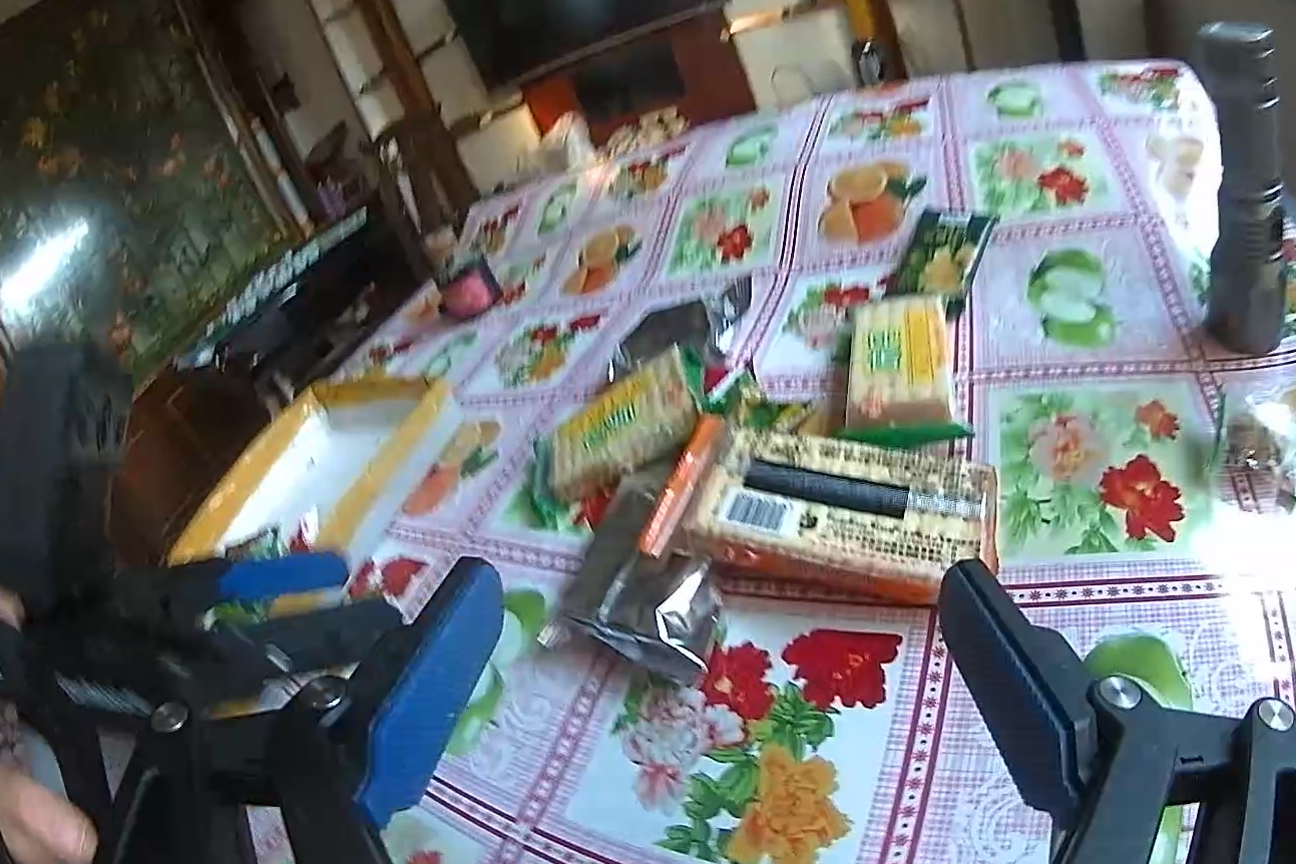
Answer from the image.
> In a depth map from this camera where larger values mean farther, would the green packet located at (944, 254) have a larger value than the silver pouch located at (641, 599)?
yes
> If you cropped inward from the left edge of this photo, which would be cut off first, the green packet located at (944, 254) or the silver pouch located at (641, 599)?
the silver pouch
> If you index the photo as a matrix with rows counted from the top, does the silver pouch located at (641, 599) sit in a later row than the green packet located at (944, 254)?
yes
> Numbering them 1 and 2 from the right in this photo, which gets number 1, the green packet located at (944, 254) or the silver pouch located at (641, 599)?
the green packet
